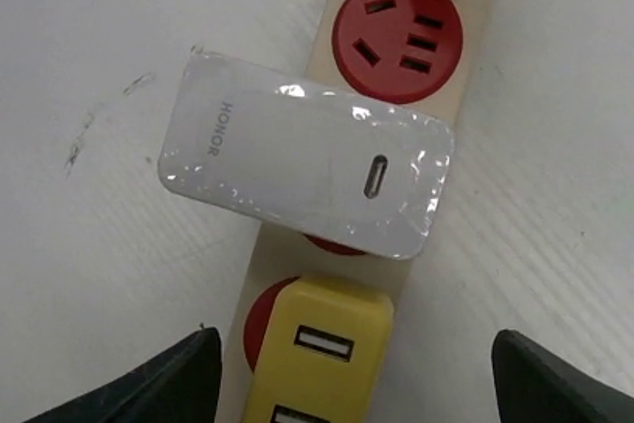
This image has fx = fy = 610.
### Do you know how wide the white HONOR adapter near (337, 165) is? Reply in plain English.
A grasp on the white HONOR adapter near (337, 165) requires a jaw opening of about 2.7 cm.

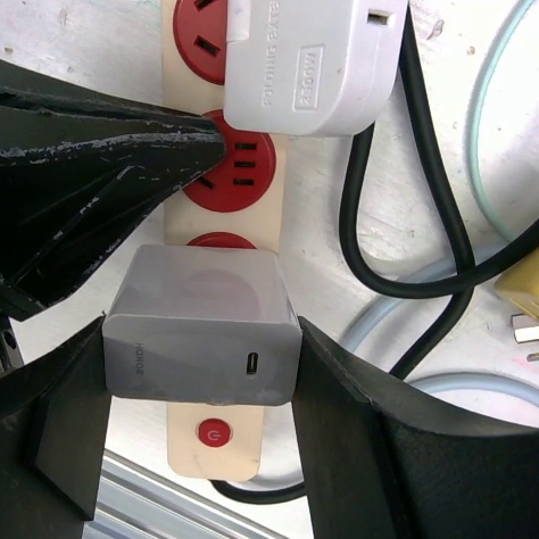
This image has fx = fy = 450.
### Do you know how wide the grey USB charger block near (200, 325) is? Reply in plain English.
A grasp on the grey USB charger block near (200, 325) requires a jaw opening of about 5.2 cm.

